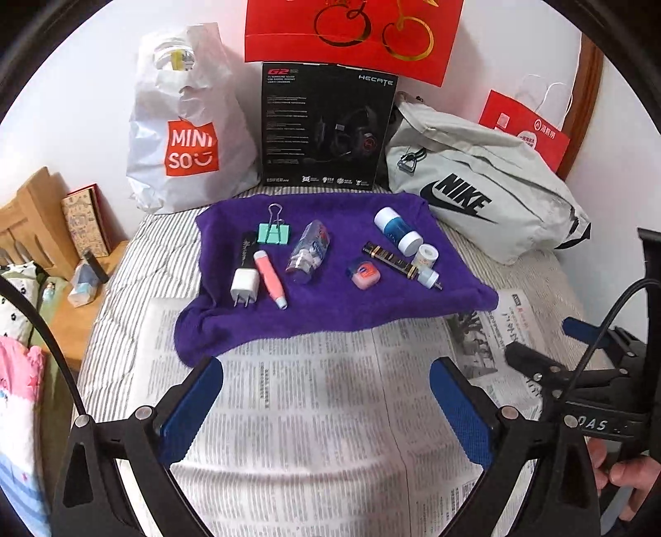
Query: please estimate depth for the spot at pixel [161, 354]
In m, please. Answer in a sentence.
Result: As far as I can tell, the spot at pixel [161, 354] is 0.228 m from the camera.
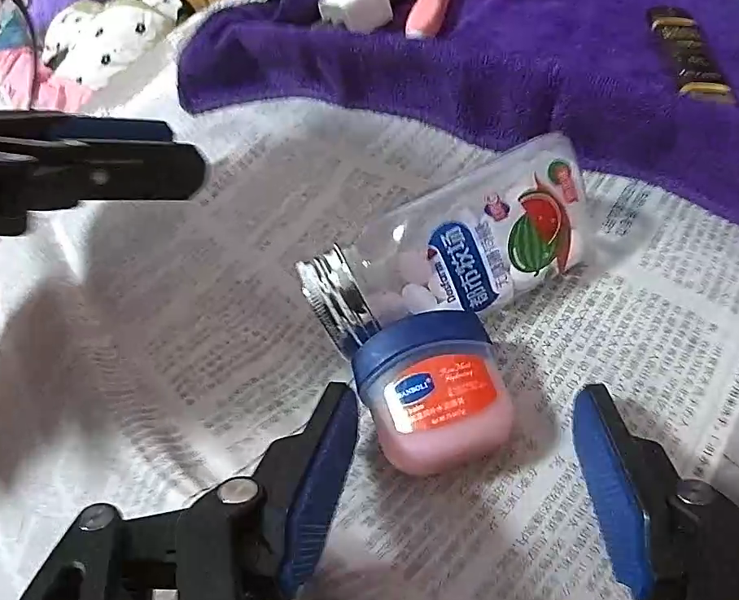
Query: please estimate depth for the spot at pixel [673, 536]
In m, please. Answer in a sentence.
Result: As far as I can tell, the spot at pixel [673, 536] is 0.063 m from the camera.
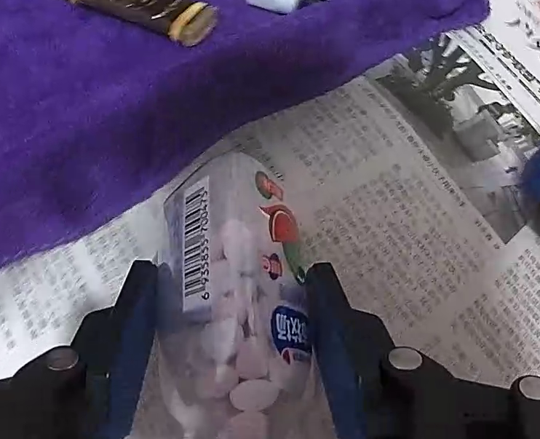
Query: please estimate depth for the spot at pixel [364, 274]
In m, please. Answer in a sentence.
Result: As far as I can tell, the spot at pixel [364, 274] is 0.137 m from the camera.
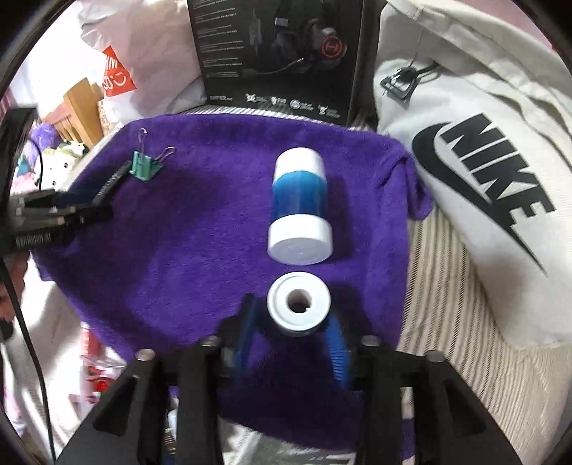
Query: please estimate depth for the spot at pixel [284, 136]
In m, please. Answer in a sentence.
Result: As far as I can tell, the spot at pixel [284, 136] is 0.177 m from the camera.
